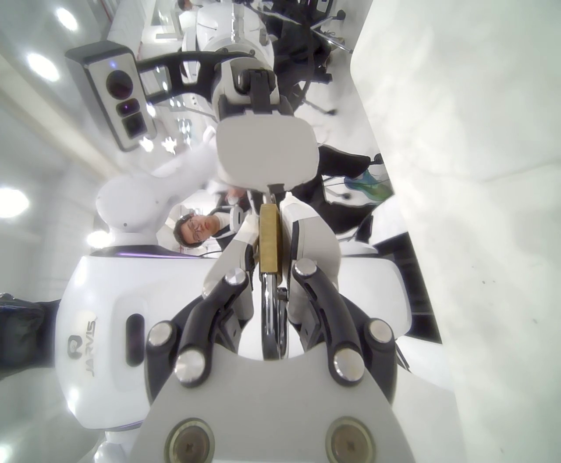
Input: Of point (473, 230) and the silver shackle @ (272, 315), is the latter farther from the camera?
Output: no
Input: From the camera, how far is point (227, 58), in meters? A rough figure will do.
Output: ~0.18m
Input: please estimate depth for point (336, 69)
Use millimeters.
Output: ~1695mm
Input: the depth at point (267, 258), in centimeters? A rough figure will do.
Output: ~9cm
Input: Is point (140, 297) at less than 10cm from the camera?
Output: no
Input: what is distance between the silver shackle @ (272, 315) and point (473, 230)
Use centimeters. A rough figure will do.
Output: ~24cm
